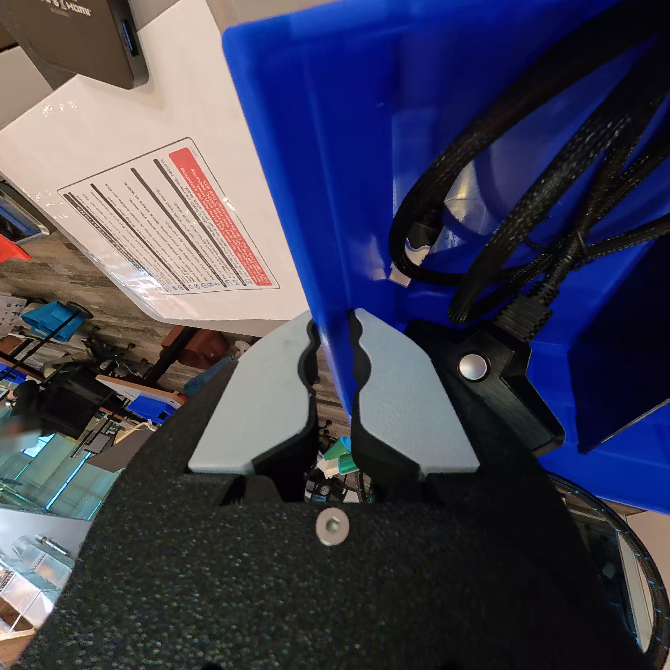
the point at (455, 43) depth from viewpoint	10.6cm
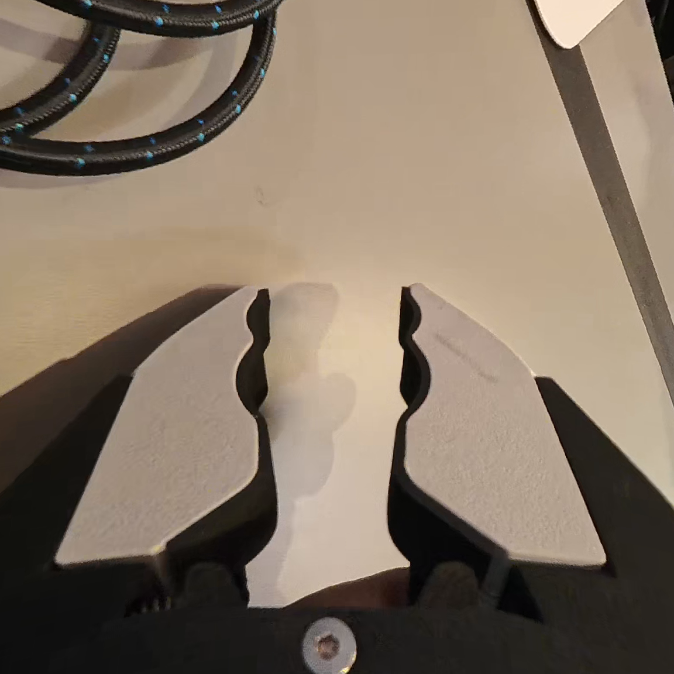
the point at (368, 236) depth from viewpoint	18.0cm
